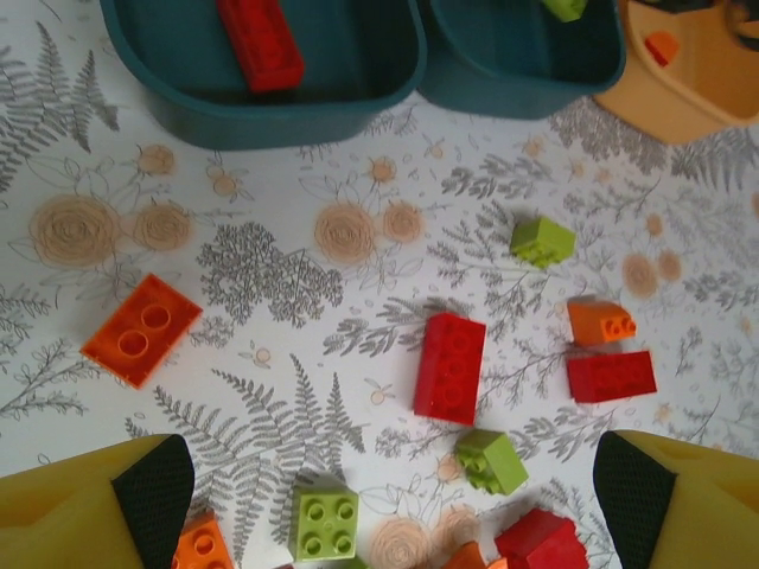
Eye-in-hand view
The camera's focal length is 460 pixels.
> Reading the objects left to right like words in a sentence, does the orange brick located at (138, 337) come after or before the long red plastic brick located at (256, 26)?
Before.
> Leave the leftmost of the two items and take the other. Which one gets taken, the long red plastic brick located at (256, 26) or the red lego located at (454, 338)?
The red lego.
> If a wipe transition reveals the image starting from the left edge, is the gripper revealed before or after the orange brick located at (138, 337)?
After.
